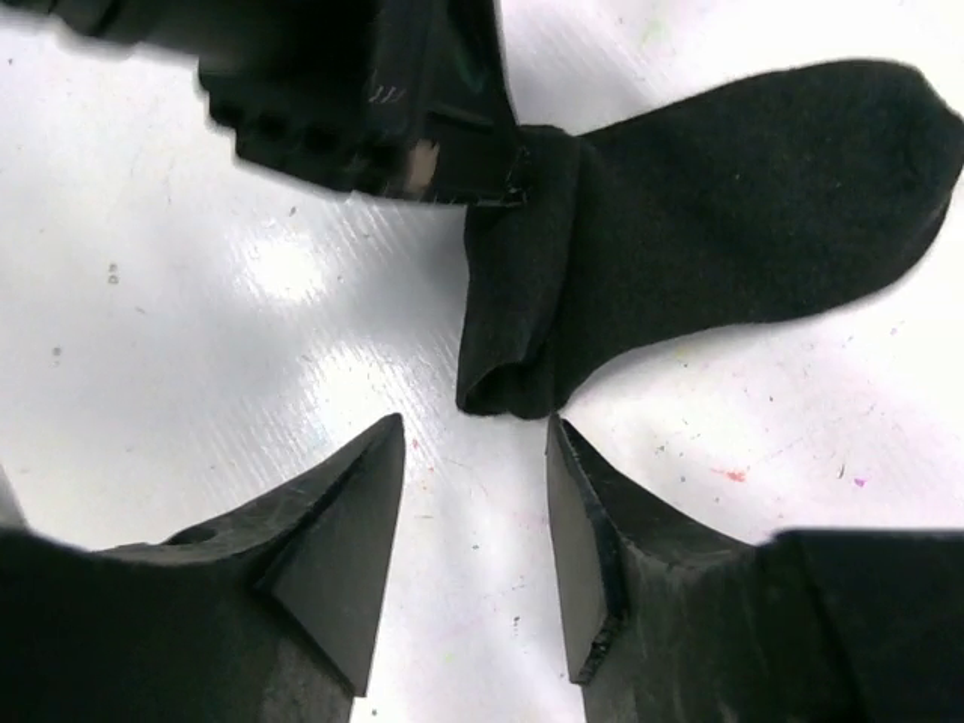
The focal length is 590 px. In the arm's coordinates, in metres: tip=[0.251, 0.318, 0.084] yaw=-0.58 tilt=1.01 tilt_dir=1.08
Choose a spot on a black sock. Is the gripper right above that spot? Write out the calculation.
Black sock: pixel (774, 196)
Where the gripper would land: (510, 433)
Offset right in the picture ≈ 0.096 m
Offset up in the picture ≈ 0.083 m
Picture right, in the arm's axes = (cos(yaw), sin(yaw)) = (cos(-0.58), sin(-0.58)) = (0.836, -0.548)
Picture up, in the arm's axes = (-sin(yaw), cos(yaw)) = (0.548, 0.836)
Move = offset right · picture right + offset up · picture up = 0.096 · (0.836, -0.548) + 0.083 · (0.548, 0.836) = (0.126, 0.017) m
Target = tip + move = (0.251, 0.318) + (0.126, 0.017) = (0.377, 0.335) m
Distance to move = √(0.126² + 0.017²) = 0.127 m
Lined up (within 0.02 m)? 0.127 ≥ 0.02, so no
